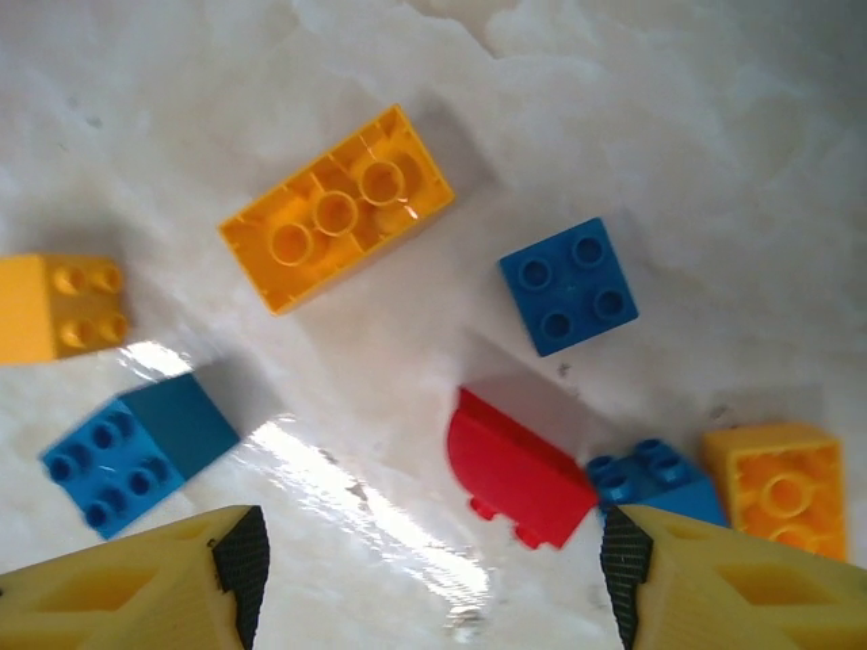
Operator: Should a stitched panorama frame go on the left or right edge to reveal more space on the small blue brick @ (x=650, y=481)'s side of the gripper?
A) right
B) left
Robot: A) right
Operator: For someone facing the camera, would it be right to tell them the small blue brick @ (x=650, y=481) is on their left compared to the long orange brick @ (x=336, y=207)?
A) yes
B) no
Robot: A) yes
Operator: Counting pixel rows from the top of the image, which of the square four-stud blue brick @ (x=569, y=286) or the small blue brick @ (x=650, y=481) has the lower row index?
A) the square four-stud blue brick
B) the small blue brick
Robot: A) the square four-stud blue brick
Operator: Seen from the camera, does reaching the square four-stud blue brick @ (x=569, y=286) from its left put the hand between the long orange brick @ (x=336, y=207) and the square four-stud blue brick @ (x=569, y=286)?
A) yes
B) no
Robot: A) yes
